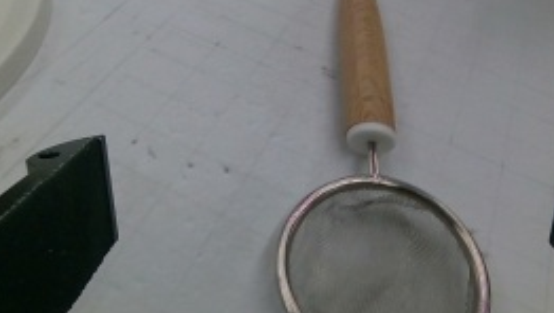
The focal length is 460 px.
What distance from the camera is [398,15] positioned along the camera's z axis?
257 mm

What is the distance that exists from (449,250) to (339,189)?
4.7 centimetres

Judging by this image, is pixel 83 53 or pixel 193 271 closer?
pixel 193 271

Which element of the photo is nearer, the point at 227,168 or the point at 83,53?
the point at 227,168

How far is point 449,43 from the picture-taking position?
0.811 feet

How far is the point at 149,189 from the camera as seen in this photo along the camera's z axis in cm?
17.3

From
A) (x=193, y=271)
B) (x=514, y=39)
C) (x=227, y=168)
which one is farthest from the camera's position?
(x=514, y=39)

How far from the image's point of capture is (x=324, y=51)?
23.1 cm

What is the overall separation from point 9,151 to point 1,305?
13.1 cm

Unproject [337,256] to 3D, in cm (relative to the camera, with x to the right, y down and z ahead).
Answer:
(2.2, 3.6, 16.6)

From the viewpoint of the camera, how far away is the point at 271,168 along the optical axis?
0.607 feet

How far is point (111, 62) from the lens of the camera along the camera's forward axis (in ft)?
0.684

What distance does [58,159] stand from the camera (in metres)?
0.080

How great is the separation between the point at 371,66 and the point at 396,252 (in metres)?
0.080

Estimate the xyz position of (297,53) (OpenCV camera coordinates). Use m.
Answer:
(0.010, -0.052, 0.228)

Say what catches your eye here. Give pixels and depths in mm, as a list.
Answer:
- strainer bowl (383, 278): 163 mm

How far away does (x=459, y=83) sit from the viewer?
0.229 m

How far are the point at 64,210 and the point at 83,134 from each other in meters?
0.115
